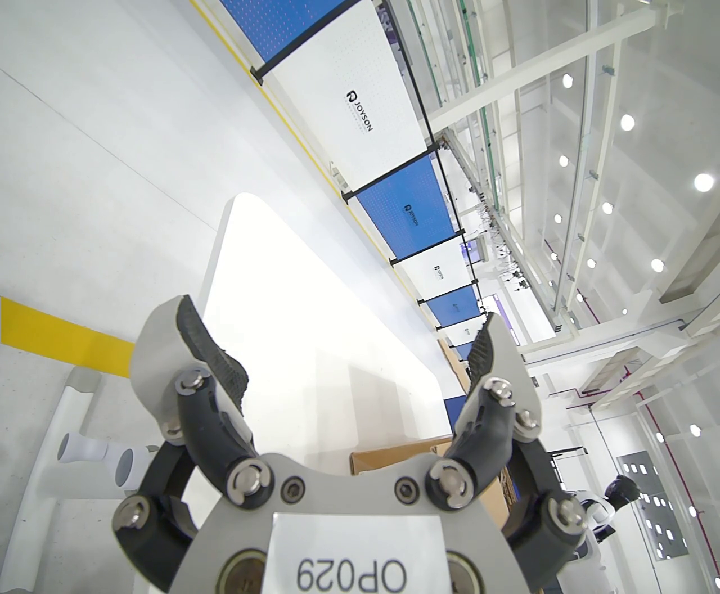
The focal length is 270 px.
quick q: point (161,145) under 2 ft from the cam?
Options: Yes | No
No
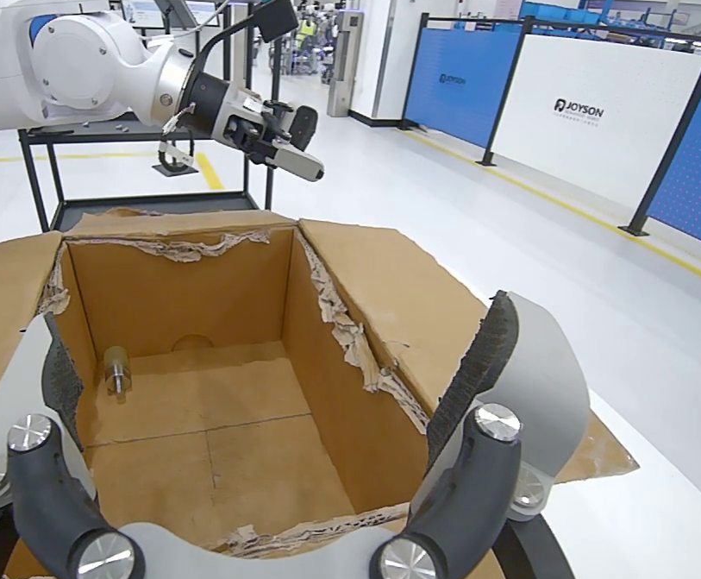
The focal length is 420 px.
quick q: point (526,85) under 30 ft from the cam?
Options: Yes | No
Yes
